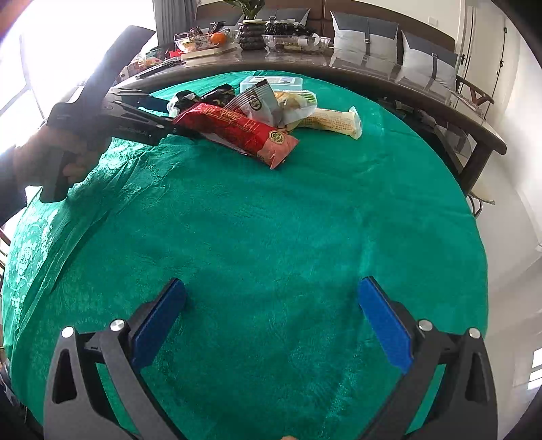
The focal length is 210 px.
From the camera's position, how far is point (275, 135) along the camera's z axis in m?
0.16

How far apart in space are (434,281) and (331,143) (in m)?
0.16

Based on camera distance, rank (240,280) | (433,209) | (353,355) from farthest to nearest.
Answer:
1. (433,209)
2. (240,280)
3. (353,355)

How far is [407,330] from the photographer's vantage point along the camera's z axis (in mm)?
60

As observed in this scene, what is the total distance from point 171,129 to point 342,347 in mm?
224

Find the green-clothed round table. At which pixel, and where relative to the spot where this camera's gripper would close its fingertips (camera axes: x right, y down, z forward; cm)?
[271,236], offset (-0.1, -2.9, 0.2)

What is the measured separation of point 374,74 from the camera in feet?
1.15

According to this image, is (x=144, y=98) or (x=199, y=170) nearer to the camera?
(x=199, y=170)

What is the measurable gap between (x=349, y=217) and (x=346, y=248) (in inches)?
1.03

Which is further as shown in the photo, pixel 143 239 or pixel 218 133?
pixel 218 133

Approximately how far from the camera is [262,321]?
0.328 feet

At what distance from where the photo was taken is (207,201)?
15.0 cm

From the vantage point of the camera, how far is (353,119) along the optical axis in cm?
19.6

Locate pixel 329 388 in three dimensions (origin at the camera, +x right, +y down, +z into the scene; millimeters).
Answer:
(29, 81, 76)

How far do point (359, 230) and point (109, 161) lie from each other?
28.4 cm

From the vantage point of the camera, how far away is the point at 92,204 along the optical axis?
0.496 ft

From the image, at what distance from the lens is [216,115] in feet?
0.53

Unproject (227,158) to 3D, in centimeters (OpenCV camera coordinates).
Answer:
(-3.9, -6.0, 18.0)
